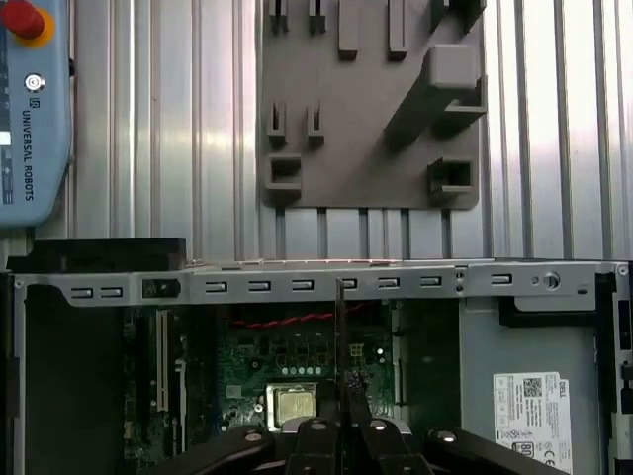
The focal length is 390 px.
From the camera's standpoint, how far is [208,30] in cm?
37.4

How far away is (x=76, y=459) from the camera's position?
268mm

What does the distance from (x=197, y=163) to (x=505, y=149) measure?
0.966ft

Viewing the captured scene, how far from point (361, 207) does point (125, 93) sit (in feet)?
0.818

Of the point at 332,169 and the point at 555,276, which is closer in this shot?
the point at 555,276

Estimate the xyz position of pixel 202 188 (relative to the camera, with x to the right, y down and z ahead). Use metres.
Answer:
(-0.106, -0.051, 0.369)

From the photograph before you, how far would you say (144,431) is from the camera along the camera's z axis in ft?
1.139

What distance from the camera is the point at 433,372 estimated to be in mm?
265

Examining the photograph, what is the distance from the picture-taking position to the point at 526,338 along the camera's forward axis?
0.217 meters

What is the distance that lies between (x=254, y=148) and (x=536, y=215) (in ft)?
0.903

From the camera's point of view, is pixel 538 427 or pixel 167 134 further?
pixel 167 134

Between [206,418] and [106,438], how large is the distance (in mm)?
84

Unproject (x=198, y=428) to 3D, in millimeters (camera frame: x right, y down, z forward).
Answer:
(-90, 143, 300)

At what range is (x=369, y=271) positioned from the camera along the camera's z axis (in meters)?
0.202

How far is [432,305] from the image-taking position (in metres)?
0.265

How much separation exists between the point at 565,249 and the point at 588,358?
0.608 feet

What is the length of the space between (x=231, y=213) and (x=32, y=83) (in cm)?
20.2

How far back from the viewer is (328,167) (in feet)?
1.200

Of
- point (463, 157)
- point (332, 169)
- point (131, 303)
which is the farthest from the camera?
point (332, 169)

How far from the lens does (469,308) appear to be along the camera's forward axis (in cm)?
21.6

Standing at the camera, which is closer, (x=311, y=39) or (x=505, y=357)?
(x=505, y=357)

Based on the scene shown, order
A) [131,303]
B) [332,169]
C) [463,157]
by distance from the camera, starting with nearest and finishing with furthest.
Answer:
1. [131,303]
2. [463,157]
3. [332,169]

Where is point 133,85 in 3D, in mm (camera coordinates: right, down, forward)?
(-174, -150, 371)
